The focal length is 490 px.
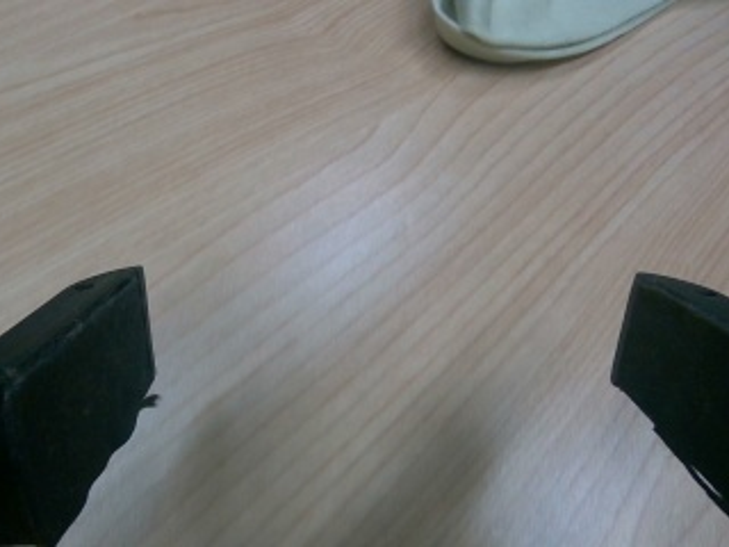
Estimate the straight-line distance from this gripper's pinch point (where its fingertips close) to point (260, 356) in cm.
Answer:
3.5

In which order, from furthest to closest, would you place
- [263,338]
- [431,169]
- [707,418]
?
[431,169] > [263,338] > [707,418]

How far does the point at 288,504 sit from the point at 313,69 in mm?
144

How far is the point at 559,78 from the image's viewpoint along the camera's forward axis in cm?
19.5

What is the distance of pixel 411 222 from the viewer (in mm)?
150

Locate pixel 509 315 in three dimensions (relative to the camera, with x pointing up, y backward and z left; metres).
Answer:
(-0.012, -0.139, -0.040)

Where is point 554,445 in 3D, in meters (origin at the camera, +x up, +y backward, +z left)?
(-0.042, -0.122, -0.046)

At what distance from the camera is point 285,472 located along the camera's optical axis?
0.361ft

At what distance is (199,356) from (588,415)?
0.325 ft

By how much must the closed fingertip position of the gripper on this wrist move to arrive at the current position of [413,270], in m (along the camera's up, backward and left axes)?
(0.007, -0.029, -0.010)

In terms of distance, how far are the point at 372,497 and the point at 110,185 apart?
113mm

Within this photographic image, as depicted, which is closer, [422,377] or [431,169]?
[422,377]

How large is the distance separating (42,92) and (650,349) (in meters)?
0.187

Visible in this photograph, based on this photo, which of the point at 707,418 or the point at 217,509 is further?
the point at 217,509

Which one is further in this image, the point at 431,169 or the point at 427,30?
the point at 427,30

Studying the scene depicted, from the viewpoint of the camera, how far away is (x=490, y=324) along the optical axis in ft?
0.448

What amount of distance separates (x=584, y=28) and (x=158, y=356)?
206 mm

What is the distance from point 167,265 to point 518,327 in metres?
0.097

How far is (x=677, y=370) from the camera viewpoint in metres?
0.078

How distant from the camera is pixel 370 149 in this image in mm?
161

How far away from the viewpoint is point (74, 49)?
17.0 cm

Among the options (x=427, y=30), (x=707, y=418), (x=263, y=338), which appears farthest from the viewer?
(x=427, y=30)

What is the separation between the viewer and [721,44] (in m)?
0.223

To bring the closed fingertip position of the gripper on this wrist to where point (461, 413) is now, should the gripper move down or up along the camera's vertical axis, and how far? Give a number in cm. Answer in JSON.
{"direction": "down", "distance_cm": 2.8}

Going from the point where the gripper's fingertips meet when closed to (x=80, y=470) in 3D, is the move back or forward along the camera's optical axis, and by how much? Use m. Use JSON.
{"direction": "back", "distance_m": 0.047}

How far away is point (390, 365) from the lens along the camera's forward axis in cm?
12.6

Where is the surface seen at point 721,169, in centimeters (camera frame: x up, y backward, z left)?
(3.7, -18.0, -12.5)
